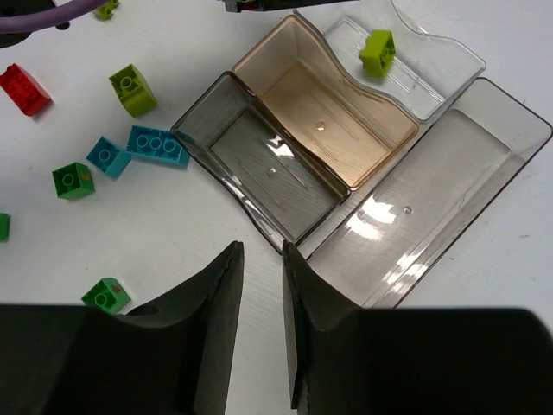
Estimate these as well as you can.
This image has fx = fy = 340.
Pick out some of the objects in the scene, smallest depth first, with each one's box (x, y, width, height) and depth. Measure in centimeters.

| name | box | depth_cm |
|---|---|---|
| lime green toy block | [359, 29, 37, 49] | 32.3 |
| clear plastic bin | [296, 0, 190, 123] | 34.4 |
| green toy block | [82, 278, 48, 36] | 34.8 |
| orange transparent plastic bin | [233, 16, 185, 174] | 35.4 |
| blue toy block | [126, 125, 63, 42] | 36.5 |
| green toy block | [110, 64, 47, 53] | 37.0 |
| green toy block | [53, 163, 42, 37] | 37.1 |
| blue toy block | [86, 137, 45, 42] | 37.5 |
| green toy block | [0, 213, 10, 28] | 39.0 |
| red toy block | [0, 64, 51, 53] | 39.0 |

